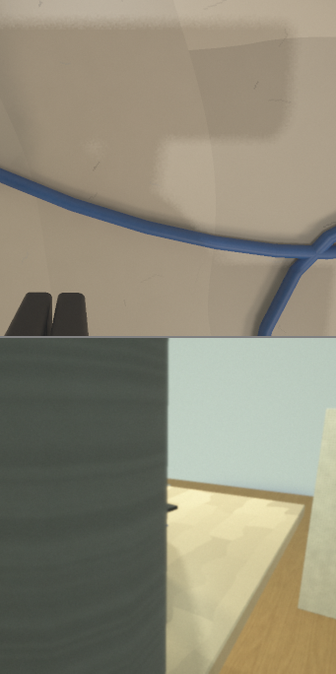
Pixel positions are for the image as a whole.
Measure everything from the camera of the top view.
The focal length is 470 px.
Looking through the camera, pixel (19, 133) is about 4.6 in away.
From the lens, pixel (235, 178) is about 5.0 in away.
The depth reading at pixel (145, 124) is 4.7 in.
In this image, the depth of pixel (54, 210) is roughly 4.8 in.
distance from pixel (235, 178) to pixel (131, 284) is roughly 1.6 in
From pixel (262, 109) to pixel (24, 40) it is 2.5 in.
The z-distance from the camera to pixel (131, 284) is 5.1 in.
